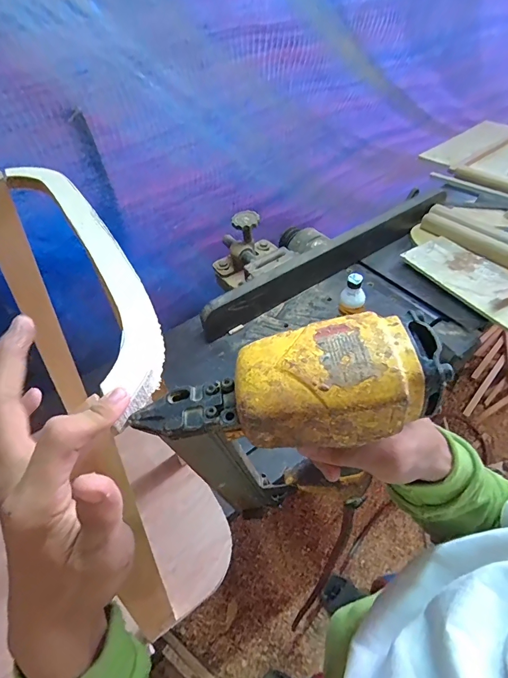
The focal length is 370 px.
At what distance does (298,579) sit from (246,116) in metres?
1.62

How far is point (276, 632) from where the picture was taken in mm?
1197

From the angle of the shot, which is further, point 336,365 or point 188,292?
point 188,292

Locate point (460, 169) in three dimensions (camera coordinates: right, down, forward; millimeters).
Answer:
(752, -619, 1346)

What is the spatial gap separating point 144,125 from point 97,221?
797mm

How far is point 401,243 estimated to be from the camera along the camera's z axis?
1139 mm

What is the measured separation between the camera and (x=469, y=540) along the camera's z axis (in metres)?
0.27

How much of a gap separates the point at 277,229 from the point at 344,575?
1280mm

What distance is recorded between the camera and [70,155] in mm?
953

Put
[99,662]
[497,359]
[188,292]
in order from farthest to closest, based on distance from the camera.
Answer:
[497,359], [188,292], [99,662]

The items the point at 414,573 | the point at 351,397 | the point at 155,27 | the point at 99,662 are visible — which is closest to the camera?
the point at 351,397

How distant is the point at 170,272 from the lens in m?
1.35

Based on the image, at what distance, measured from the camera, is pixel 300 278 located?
1.03 metres

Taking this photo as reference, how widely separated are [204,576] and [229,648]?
2.672ft

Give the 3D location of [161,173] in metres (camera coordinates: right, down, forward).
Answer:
(-0.280, -0.504, 1.121)

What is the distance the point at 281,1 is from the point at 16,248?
3.491ft

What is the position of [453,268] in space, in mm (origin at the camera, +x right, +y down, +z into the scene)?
(546, -194, 1008)

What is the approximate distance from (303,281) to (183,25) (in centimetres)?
76.0

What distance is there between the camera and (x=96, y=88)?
2.905 ft

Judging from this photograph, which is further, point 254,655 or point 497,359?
point 497,359

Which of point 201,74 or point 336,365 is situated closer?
point 336,365

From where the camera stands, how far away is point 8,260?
52.8 cm

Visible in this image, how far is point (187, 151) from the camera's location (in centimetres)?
112.0
